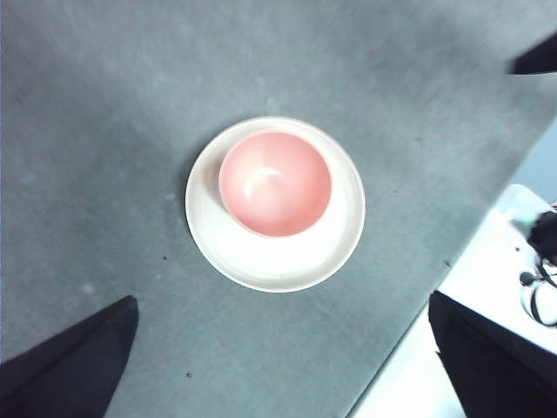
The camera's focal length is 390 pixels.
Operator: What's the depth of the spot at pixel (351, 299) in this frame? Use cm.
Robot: 44.9 cm
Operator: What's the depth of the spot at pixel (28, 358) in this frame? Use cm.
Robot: 8.6 cm
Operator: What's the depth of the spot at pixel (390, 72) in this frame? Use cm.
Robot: 53.4 cm
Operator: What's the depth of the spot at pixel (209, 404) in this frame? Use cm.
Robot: 39.9 cm
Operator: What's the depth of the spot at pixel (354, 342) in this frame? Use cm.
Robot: 43.6 cm
